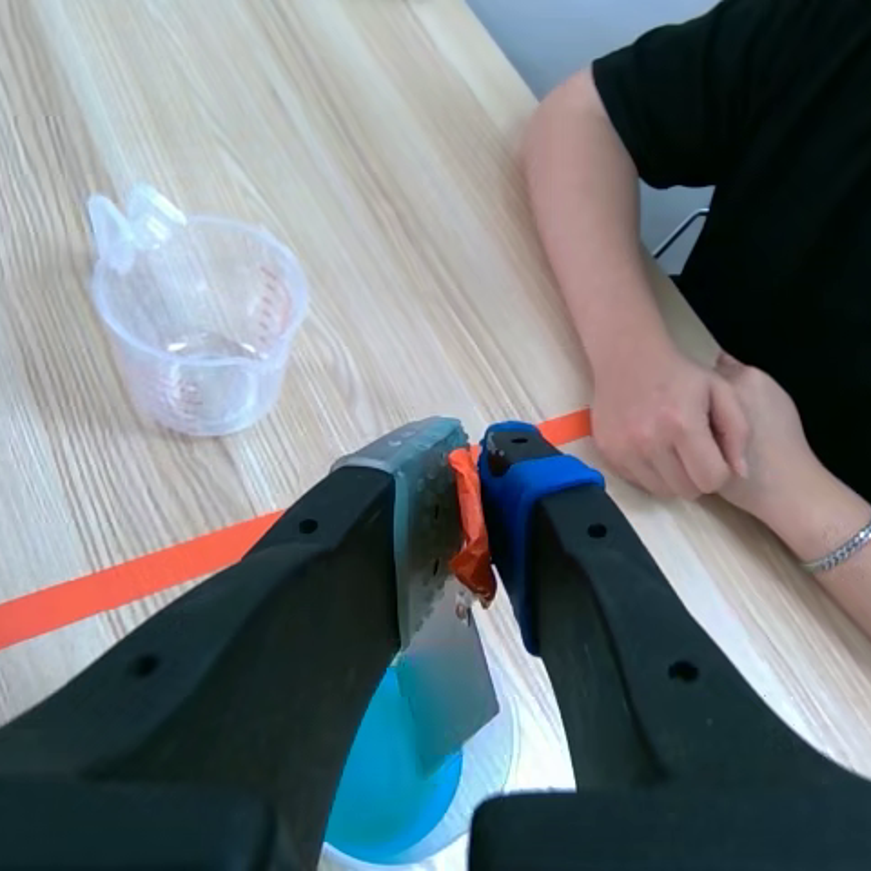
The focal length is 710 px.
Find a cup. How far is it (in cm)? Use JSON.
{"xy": [198, 294], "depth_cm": 39.2}
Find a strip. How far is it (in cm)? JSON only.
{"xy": [42, 612], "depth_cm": 31.5}
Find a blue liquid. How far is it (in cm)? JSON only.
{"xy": [389, 806], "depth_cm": 30.8}
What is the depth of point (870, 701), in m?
0.466
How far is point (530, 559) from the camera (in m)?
0.106
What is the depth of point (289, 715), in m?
0.078
